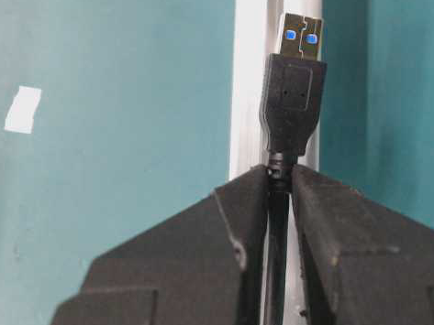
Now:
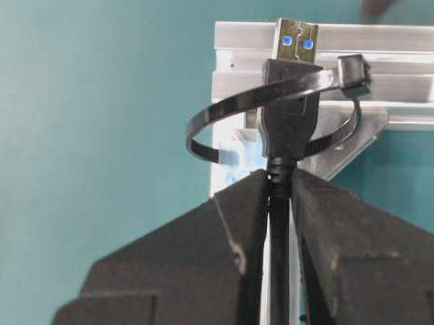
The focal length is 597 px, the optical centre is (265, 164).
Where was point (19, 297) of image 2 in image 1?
[66, 20]
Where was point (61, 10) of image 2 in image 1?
out of view
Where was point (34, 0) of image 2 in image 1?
out of view
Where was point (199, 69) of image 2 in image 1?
out of view
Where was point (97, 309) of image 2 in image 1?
on the gripper
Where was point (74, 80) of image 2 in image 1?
out of view
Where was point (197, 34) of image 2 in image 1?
out of view
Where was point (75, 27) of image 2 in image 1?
out of view
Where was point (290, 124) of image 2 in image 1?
moved
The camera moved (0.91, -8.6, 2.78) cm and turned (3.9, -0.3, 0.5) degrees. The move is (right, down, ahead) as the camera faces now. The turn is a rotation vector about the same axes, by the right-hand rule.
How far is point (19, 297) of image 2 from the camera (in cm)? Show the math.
In image 1: (66, 20)
Lens distortion: small
Corrected for the turn = (66, 20) rotated by (-3.9, 0.3, -0.5) degrees = (71, 64)
Shift in y = 64 - 297 = -233 px
Pixels from centre = 64 - 164 = -100 px
Depth = (focal length * move down - pixels from centre * move ahead) / shift = (597 * (-8.6) - (-100) * 2.78) / (-233) = (-5134.2 - (-278)) / (-233) = -4856.2 / (-233) = 20.8 cm
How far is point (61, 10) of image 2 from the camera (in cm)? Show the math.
In image 1: out of view, so can't triangulate
Depth by eye ~ 23.6 cm
